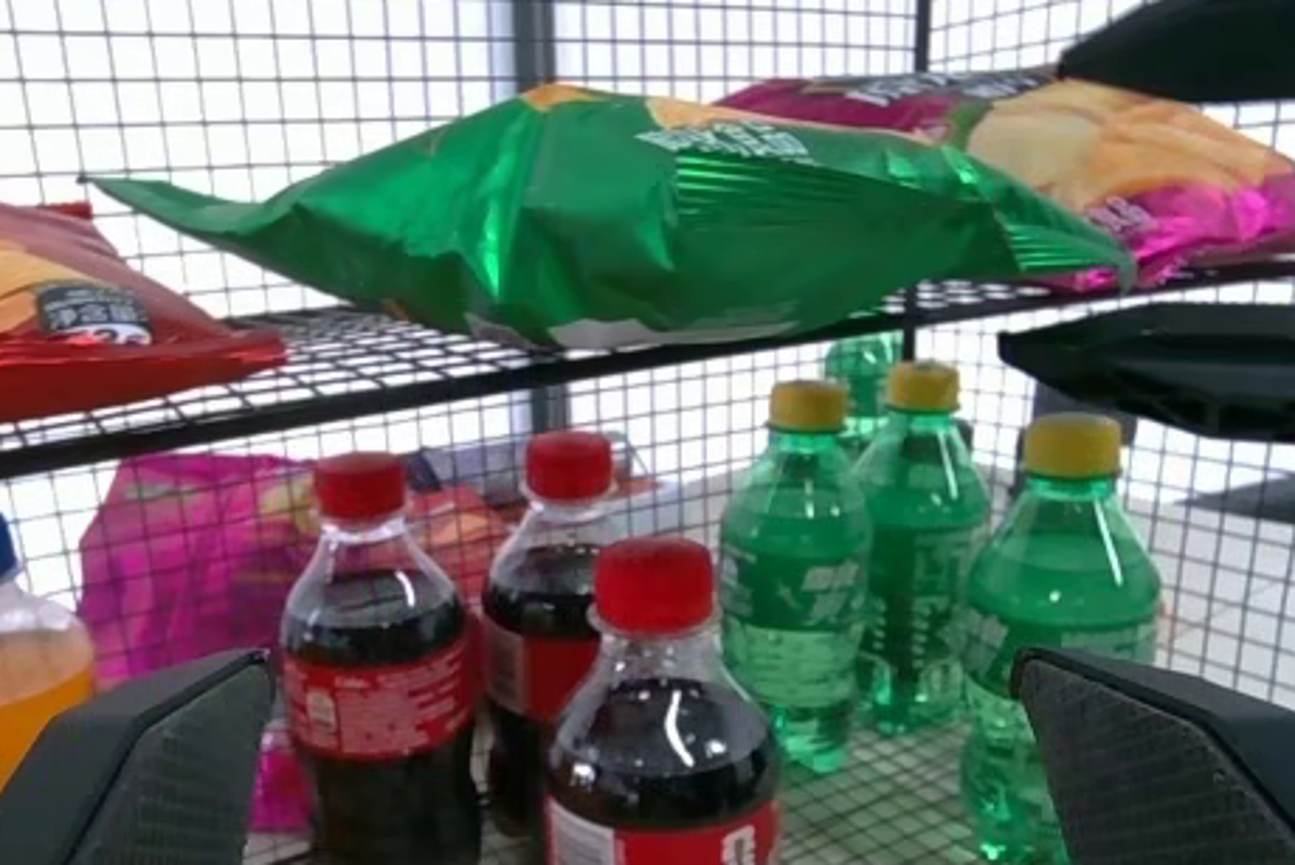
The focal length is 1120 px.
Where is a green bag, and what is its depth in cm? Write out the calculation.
Position in the image: (578, 218)
Opposite edges: (596, 348), (629, 97)
Span in pixels = √((629 − 596)² + (348 − 97)²) = 253 px
Actual span ≈ 4.8 cm
Distance from the camera = focal length × actual span / span in pixels = 1120 × 4.8 / 253 = 21.2 cm
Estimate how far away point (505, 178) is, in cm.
20.6
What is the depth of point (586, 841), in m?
0.279
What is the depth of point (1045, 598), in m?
0.359
